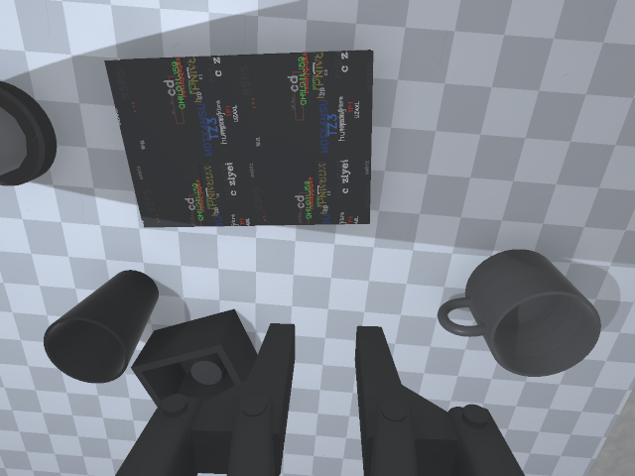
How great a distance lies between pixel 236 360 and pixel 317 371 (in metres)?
0.11

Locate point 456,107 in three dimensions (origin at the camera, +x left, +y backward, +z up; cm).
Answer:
(-11.8, -35.1, 11.1)

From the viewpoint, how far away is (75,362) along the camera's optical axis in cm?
37.8

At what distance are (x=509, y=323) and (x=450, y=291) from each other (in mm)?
75

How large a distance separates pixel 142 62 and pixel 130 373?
35.5cm

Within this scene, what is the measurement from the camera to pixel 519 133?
35.9cm

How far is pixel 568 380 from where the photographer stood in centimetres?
47.4

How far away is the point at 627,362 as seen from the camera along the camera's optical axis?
0.46 metres

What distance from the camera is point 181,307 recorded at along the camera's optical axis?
1.480 ft

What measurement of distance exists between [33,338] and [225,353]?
0.824 ft

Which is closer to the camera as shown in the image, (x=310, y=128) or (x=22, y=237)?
(x=310, y=128)

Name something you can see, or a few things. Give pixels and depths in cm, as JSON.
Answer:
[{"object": "bin", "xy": [192, 344], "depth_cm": 41.3}, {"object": "mug", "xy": [532, 324], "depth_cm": 42.8}, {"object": "cup", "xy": [92, 342], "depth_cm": 40.0}, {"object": "book", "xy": [248, 137], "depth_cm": 34.2}, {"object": "cylinder", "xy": [207, 369], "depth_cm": 44.4}]

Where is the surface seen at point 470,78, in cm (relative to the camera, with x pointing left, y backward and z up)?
(-12.6, -34.1, 13.1)

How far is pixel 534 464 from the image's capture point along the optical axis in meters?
0.54

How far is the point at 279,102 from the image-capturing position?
32.9 centimetres

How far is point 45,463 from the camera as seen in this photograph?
57.3 cm
